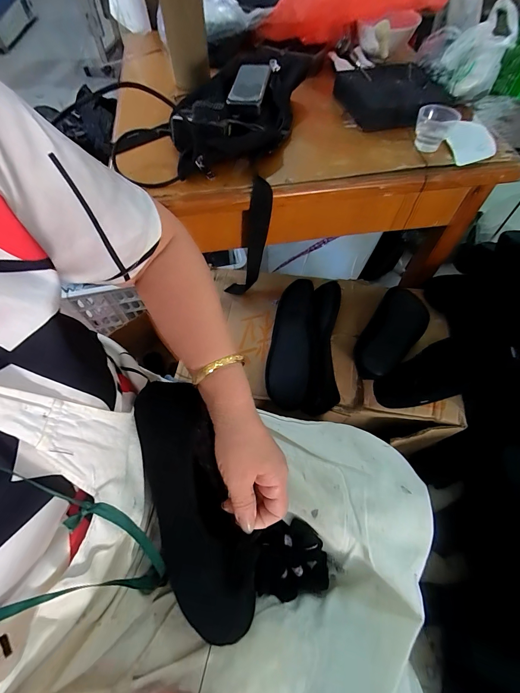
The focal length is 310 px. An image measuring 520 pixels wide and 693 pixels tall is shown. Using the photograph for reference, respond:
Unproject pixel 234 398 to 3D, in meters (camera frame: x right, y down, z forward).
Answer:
(-0.024, 0.049, 0.289)

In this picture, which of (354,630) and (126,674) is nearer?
(126,674)

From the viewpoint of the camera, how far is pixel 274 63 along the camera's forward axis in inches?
19.37

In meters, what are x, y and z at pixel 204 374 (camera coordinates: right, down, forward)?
(-0.054, 0.028, 0.298)

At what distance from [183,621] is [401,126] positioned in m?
0.734

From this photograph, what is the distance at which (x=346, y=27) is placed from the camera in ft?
1.863

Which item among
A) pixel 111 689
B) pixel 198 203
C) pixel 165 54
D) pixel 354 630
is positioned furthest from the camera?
pixel 165 54

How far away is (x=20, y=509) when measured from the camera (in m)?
0.181

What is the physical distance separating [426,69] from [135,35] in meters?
0.654

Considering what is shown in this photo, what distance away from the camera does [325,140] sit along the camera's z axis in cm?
47.9

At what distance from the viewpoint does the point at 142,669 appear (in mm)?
286

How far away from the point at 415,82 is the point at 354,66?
104mm

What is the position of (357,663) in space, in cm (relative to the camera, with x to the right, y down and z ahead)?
(9.5, 30.8, 29.6)

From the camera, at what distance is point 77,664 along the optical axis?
0.274 meters

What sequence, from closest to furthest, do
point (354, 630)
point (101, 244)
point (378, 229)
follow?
1. point (101, 244)
2. point (354, 630)
3. point (378, 229)

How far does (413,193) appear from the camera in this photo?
46.6 cm

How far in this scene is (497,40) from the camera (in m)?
0.472

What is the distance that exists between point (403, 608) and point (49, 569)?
0.368 metres

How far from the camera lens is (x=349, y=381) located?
23.37 inches

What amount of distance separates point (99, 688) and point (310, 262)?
3.179 feet

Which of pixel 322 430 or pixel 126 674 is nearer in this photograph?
pixel 126 674

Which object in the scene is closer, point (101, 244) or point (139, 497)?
point (101, 244)

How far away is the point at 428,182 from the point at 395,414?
39.1cm
